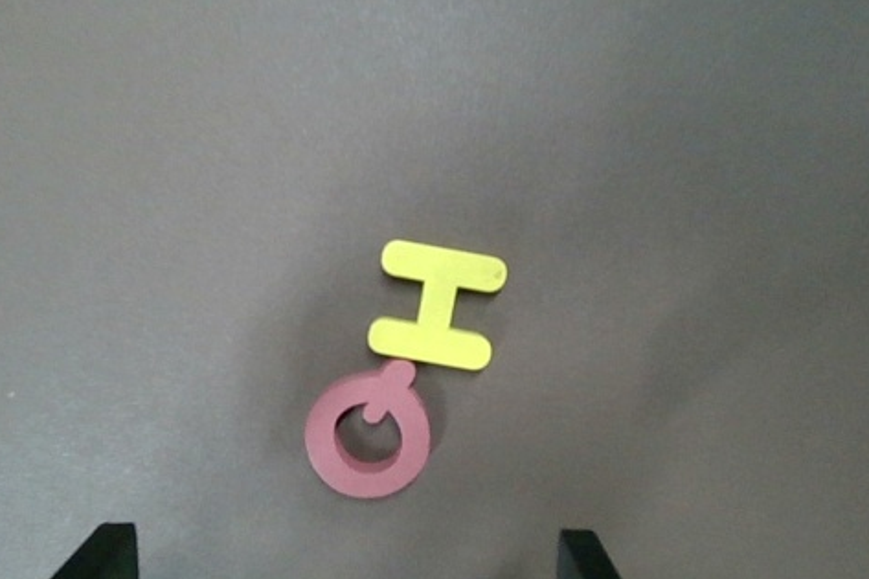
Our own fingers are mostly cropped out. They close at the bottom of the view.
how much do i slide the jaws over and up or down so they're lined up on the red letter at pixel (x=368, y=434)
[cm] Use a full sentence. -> To line the gripper up with the red letter at pixel (x=368, y=434), it should move 0.4 cm to the right and 2.2 cm up.
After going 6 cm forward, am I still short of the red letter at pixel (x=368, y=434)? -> No
